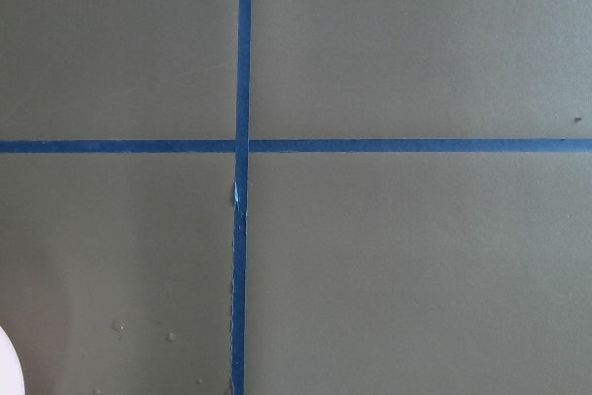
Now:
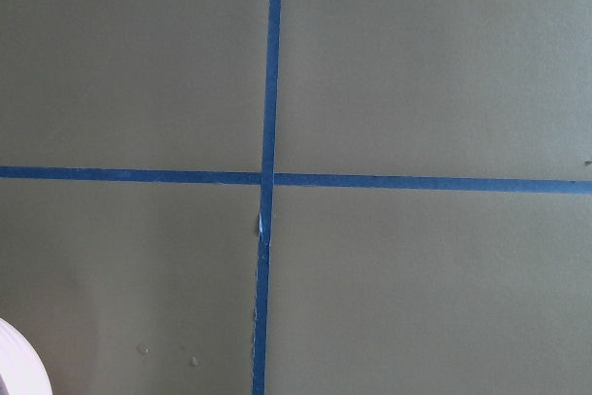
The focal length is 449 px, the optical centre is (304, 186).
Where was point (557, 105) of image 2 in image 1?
[544, 60]
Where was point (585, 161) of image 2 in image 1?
[574, 118]
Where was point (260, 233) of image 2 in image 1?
[235, 202]
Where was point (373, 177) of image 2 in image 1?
[353, 141]
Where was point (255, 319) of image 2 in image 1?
[233, 292]
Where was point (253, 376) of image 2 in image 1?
[232, 350]
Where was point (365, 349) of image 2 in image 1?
[348, 319]
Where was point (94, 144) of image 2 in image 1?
[60, 115]
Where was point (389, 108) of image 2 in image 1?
[368, 68]
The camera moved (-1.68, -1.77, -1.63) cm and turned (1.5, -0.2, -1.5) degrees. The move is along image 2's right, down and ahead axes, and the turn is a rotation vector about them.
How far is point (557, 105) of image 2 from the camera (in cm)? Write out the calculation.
Same point in image 1: (544, 60)
Lens distortion: small
With the camera's turn undone = (544, 60) rotated by (-1.5, 0.2, 1.5) degrees = (547, 79)
Disparity in y = 79 - 105 = -26 px
Pixels from centre = 79 - 186 = -107 px
Depth = (focal length · move down - pixels from centre · move ahead) / disparity = (449 · (-1.77) - (-107) · (-1.63)) / (-26) = (-794.73 - 174.41) / (-26) = -969.14 / (-26) = 37.3 cm
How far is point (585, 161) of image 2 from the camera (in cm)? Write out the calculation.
Same point in image 1: (574, 118)
Lens distortion: small
With the camera's turn undone = (574, 118) rotated by (-1.5, 0.2, 1.5) degrees = (577, 137)
Disparity in y = 137 - 161 = -24 px
Pixels from centre = 137 - 186 = -49 px
Depth = (focal length · move down - pixels from centre · move ahead) / disparity = (449 · (-1.77) - (-49) · (-1.63)) / (-24) = (-794.73 - 79.87) / (-24) = -874.6 / (-24) = 36.4 cm
